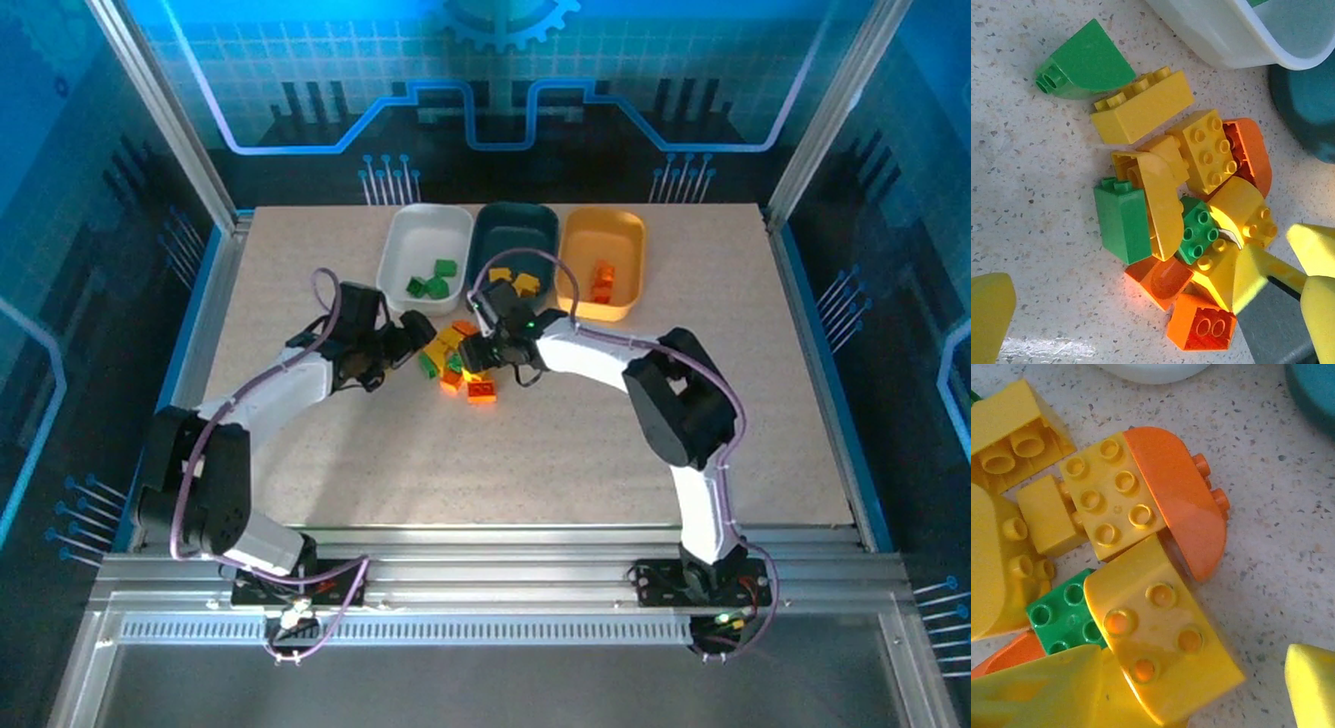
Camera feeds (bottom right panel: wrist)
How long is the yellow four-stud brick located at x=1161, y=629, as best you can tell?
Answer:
5.7 centimeters.
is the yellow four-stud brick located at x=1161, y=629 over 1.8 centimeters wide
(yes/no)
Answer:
Yes.
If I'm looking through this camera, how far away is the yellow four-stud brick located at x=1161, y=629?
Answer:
9.3 centimeters.
